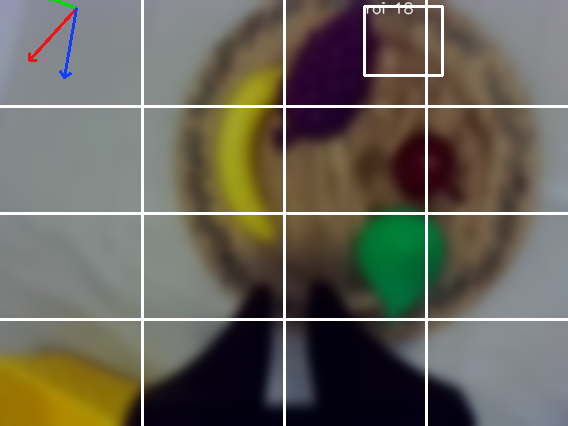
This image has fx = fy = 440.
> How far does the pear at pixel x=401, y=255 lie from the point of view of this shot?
Around 33.2 centimetres.
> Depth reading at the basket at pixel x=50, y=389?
Around 35.4 centimetres.
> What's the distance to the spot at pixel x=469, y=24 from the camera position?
Around 34.7 centimetres.
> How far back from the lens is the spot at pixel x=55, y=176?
Around 45.9 centimetres.
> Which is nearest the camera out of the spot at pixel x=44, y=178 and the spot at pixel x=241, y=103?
The spot at pixel x=241, y=103.
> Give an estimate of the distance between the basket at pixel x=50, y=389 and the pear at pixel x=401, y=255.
Around 34.6 centimetres.
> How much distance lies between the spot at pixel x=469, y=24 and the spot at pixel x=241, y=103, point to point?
Around 22.1 centimetres.
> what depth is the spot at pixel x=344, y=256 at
Around 39.3 centimetres.
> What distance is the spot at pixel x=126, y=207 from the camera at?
Around 44.1 centimetres.
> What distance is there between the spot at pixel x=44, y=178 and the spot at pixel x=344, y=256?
Around 35.3 centimetres.
